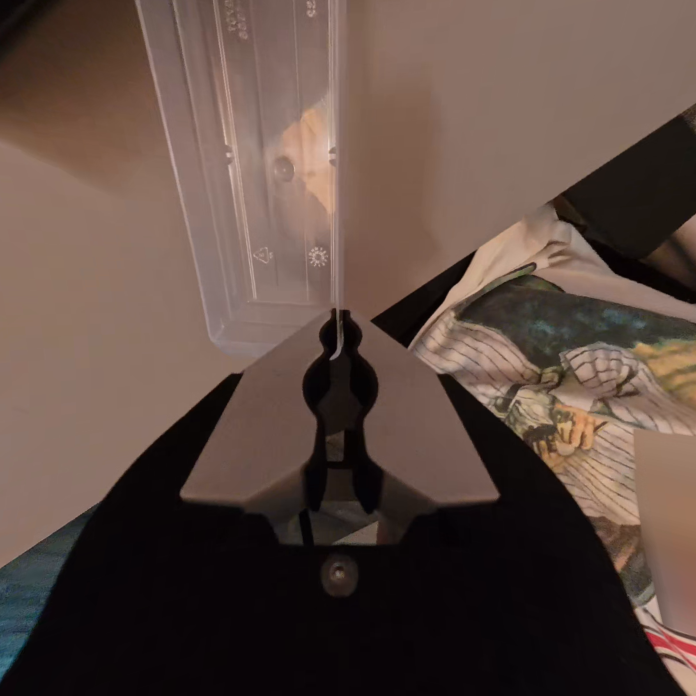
How far off is the beige table at column 55, row 273 from whoever took this picture? I need it in centimeters.
=> It's roughly 21.0 centimeters from the lens.
Quick one: depth of the spot at column 251, row 194? I need it in centimeters.
=> It's 16.6 centimeters away.
In terms of distance from the camera, does the spot at column 352, row 427 exceed the spot at column 190, row 87? Answer yes or no.
=> yes
Now find how far the beige table at column 55, row 273 is from the spot at column 190, row 87. I need it in centimeters.
=> Just about 15.8 centimeters.
Now determine: the spot at column 313, row 680 or the spot at column 468, row 352, which is farther from the camera?
=> The spot at column 468, row 352 is deeper.
What's the depth to the spot at column 538, row 408? I need it in centimeters.
=> 29.6 centimeters.
Depth to the spot at column 560, row 127, please. I need it in centimeters.
=> 22.5 centimeters, roughly.
